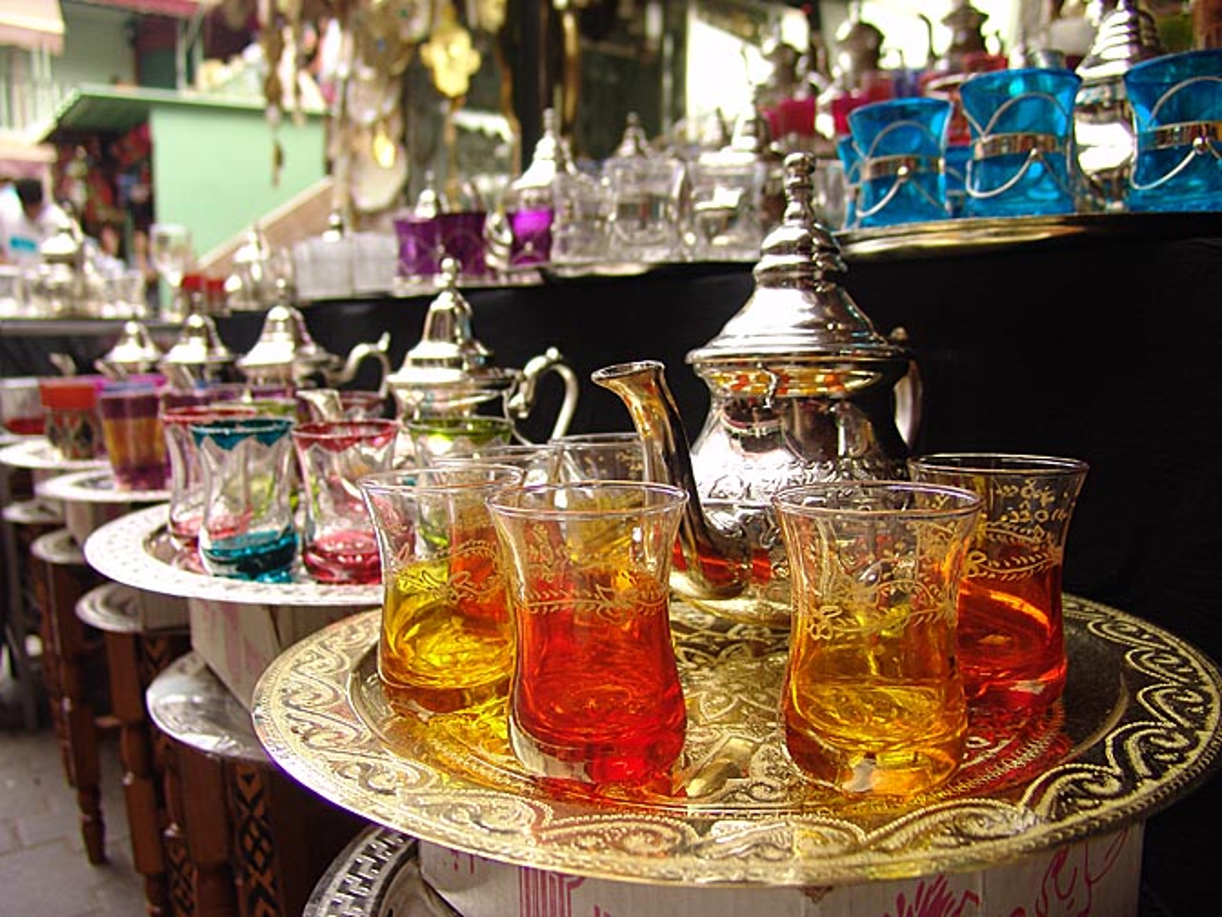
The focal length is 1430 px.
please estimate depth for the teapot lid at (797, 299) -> 22.2 inches.
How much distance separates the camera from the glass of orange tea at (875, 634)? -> 17.7 inches.
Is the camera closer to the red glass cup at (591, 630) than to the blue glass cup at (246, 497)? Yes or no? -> Yes.
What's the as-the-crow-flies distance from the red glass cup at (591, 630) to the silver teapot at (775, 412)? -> 5.4 inches.
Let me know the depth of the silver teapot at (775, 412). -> 21.9 inches.
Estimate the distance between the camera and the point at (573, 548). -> 17.8 inches.
